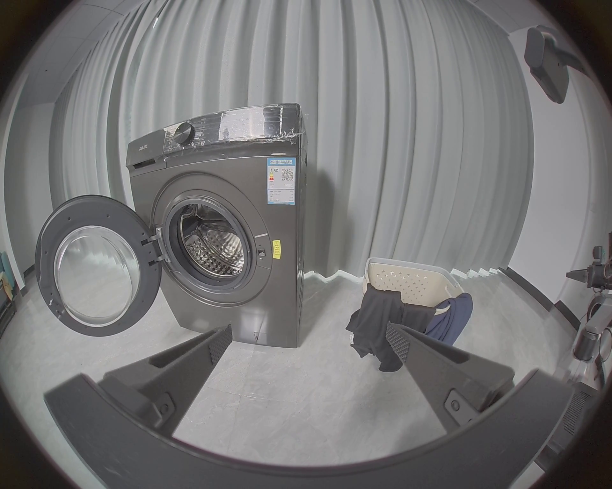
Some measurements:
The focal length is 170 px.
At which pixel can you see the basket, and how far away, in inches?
<415, 284>, 26 inches
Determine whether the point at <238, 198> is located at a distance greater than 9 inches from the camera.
Yep
